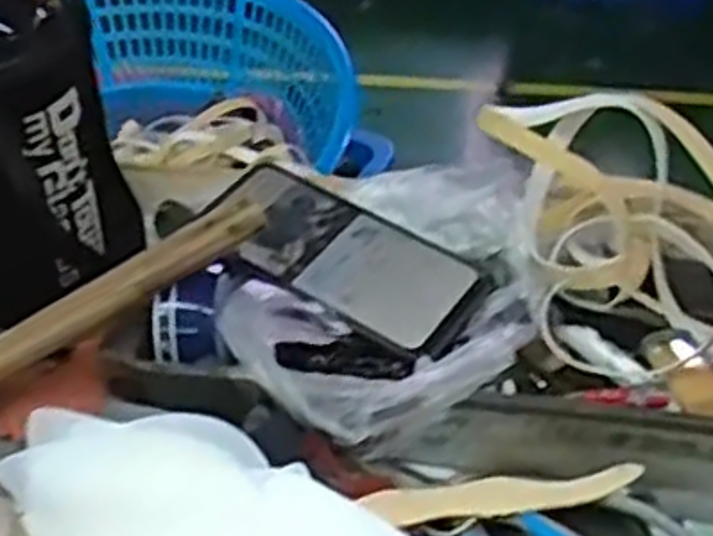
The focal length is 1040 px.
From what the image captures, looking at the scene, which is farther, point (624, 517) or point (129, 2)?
point (129, 2)

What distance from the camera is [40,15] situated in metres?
0.55

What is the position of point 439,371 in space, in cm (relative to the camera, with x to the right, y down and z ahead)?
(3.5, 4.3, 43.1)

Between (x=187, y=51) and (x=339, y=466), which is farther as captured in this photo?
(x=187, y=51)

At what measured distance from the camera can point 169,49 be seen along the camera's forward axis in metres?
1.22

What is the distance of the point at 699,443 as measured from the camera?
48.1cm

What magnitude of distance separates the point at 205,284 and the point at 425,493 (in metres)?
0.16

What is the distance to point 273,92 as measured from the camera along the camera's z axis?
3.896 ft

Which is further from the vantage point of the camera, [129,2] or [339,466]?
[129,2]

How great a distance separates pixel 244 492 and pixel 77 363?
6.43 inches

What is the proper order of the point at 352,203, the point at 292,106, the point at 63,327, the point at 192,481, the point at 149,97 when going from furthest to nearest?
the point at 149,97 → the point at 292,106 → the point at 352,203 → the point at 63,327 → the point at 192,481

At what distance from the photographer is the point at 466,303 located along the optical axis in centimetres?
55.7

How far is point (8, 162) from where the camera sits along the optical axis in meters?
0.52

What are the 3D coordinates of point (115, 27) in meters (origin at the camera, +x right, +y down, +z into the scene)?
(-0.286, -0.285, 1.223)

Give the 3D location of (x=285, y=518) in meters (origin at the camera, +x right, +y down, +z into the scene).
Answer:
(-0.031, 0.108, 0.449)

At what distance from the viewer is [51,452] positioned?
1.635ft

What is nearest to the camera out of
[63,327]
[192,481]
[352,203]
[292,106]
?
[192,481]

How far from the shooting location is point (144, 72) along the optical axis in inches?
49.08

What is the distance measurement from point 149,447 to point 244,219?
125mm

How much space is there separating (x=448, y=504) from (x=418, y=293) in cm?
11.9

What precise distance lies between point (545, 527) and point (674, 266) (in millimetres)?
178

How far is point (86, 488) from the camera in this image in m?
0.48

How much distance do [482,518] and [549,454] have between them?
0.06 m
